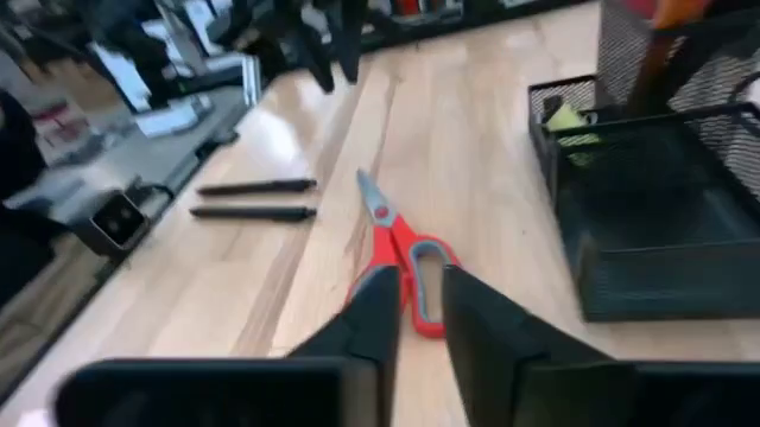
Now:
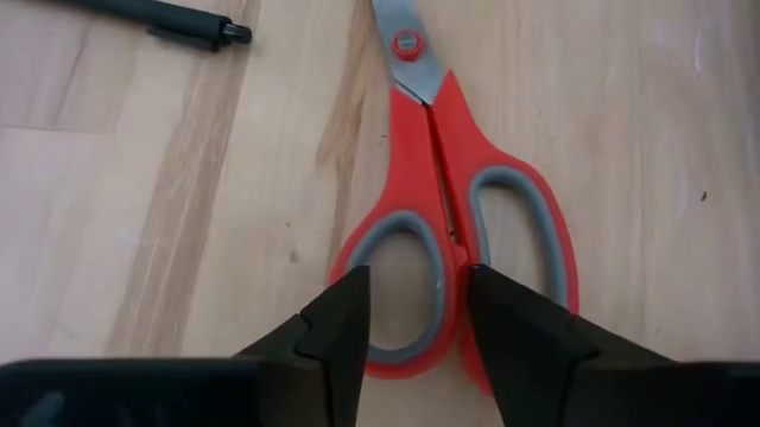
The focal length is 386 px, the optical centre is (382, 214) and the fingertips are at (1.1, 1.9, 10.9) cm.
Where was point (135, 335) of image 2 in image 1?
[248, 340]
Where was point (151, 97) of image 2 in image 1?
[270, 243]
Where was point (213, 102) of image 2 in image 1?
[297, 240]
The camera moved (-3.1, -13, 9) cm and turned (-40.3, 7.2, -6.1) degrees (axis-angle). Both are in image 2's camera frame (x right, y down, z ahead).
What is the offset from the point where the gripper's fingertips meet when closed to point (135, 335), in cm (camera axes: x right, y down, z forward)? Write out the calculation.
In image 1: (248, 340)
Lens distortion: small
Corrected for the turn = (248, 340) rotated by (40.3, -7.2, 6.1) degrees = (184, 35)
Disparity in y = 35 - 335 = -300 px
Pixels from centre = 35 - 214 = -179 px
Depth = (focal length * move down - pixels from centre * move ahead) / disparity = (386 * (-13) - (-179) * 9) / (-300) = (-5018 - (-1611)) / (-300) = -3407 / (-300) = 11.4 cm
Right of the camera = (x - centre x) * depth / focal length = (135 - 382) * 11.4 / 386 = -7.3 cm
Down from the camera = (y - centre y) * depth / focal length = (335 - 214) * 11.4 / 386 = 3.6 cm
Offset = (right, down, depth) - fingertips = (-7.3, 3.6, 11.4) - (1.1, 1.9, 10.9) = (-8.4, 1.7, 0.5) cm
Would the fingertips close on that exact spot? no
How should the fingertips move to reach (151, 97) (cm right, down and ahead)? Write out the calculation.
In image 1: (270, 243)
Lens distortion: small
Corrected for the turn = (270, 243) rotated by (40.3, -7.2, 6.1) degrees = (191, -96)
Disparity in y = -96 - 97 = -193 px
Pixels from centre = -96 - 214 = -310 px
Depth = (focal length * move down - pixels from centre * move ahead) / disparity = (386 * (-13) - (-310) * 9) / (-193) = (-5018 - (-2790)) / (-193) = -2228 / (-193) = 11.5 cm
Right of the camera = (x - centre x) * depth / focal length = (151 - 382) * 11.5 / 386 = -6.9 cm
Down from the camera = (y - centre y) * depth / focal length = (97 - 214) * 11.5 / 386 = -3.5 cm
Offset = (right, down, depth) - fingertips = (-6.9, -3.5, 11.5) - (1.1, 1.9, 10.9) = (-8.0, -5.4, 0.6) cm
Would the fingertips close on that exact spot? no
